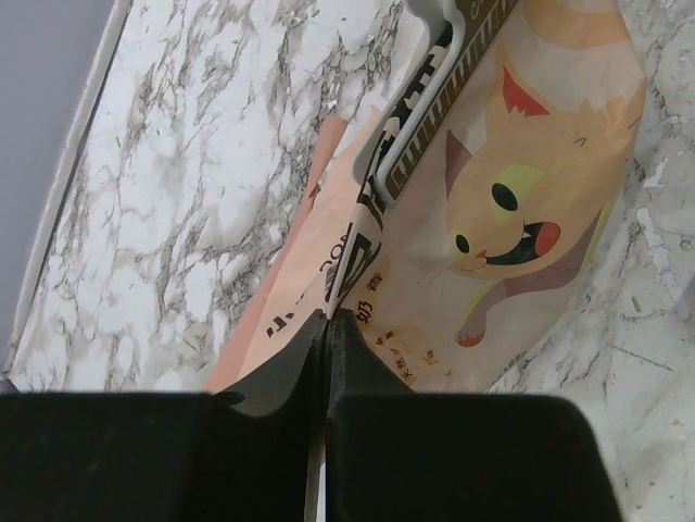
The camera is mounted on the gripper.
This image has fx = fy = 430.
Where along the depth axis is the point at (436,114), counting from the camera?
0.144 m or so.
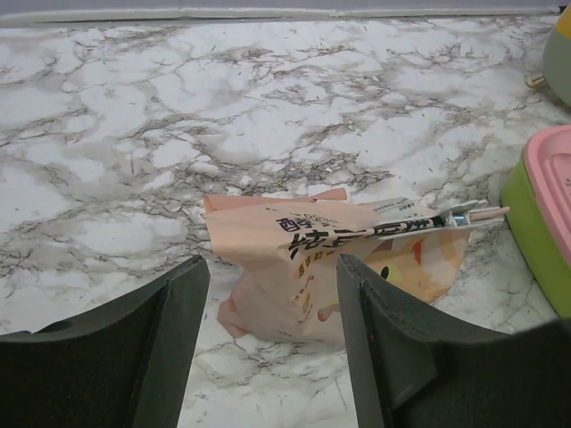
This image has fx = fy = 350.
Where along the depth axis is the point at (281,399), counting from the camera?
0.337 m or so.
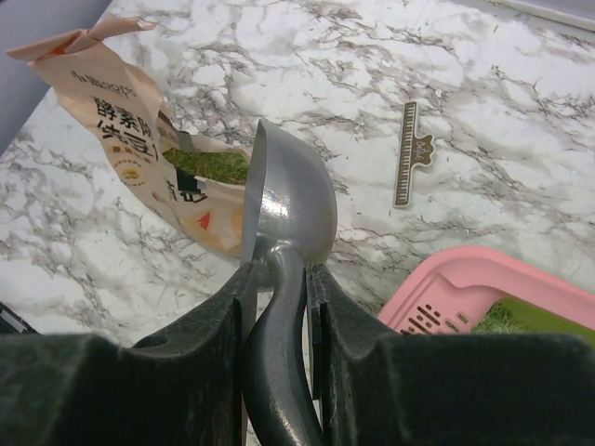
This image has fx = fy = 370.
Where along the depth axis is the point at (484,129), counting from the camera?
0.468 m or so.
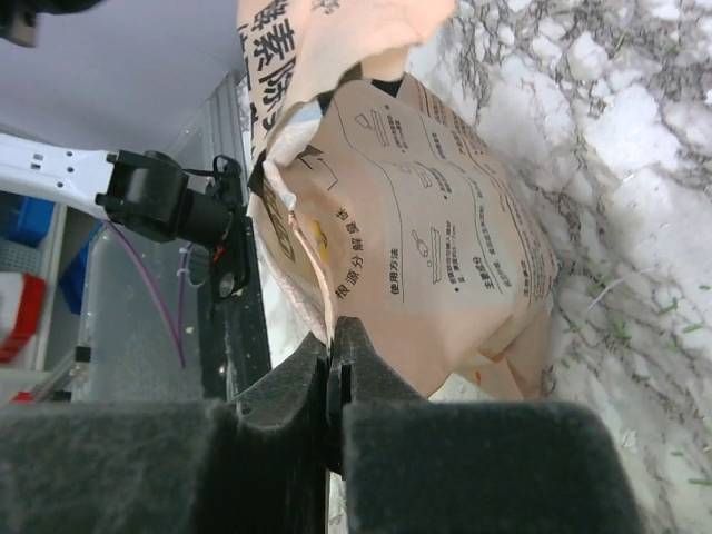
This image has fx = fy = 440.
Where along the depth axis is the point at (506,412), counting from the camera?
0.034 m or so.
